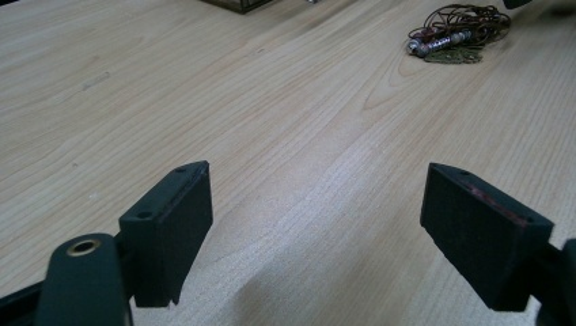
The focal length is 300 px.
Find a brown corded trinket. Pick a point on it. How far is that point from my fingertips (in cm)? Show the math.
Where the fingertips would meet: at (313, 182), depth ≈ 11.4 cm
Brown corded trinket: at (462, 26), depth ≈ 21.7 cm
Forward = object depth - fingertip depth = 21.7 - 11.4 = 10.3 cm
Right of the fingertips ≈ 12.0 cm
Down from the fingertips ≈ -10.9 cm
Distance = √(forward² + right² + down²) = √(10.3² + 12.0² + (-10.9)²) = 19.2 cm
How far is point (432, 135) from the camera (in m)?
0.164
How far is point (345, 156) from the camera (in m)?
0.158
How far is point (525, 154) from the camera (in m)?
0.150
